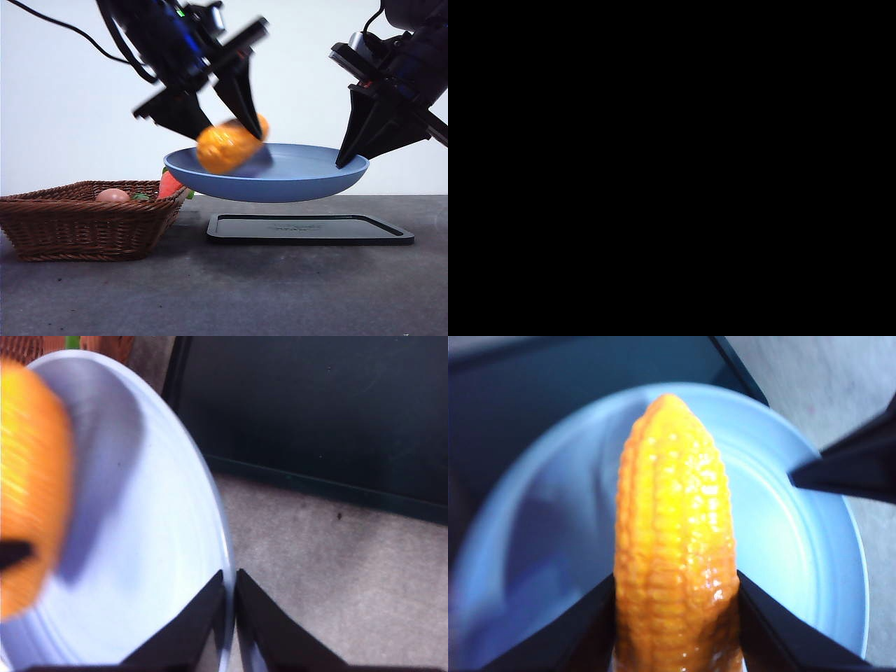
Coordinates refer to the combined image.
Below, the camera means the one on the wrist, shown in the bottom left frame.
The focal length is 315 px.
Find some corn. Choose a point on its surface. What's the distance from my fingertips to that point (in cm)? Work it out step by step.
Where the fingertips would meet: at (232, 579), depth: about 12.3 cm
Corn: at (31, 483), depth: about 14.0 cm
Ahead = object depth - fingertip depth = 14.0 - 12.3 = 1.7 cm
Right of the fingertips: about -8.8 cm
Down from the fingertips: about -3.8 cm
Total distance = sqrt(ahead^2 + right^2 + down^2) = sqrt(1.7^2 + (-8.8)^2 + (-3.8)^2) = 9.7 cm
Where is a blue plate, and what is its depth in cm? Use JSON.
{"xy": [140, 546], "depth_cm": 16.8}
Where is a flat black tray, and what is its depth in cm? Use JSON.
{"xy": [314, 413], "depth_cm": 21.5}
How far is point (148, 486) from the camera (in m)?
0.162
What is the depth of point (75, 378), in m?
0.155
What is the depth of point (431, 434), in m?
0.180
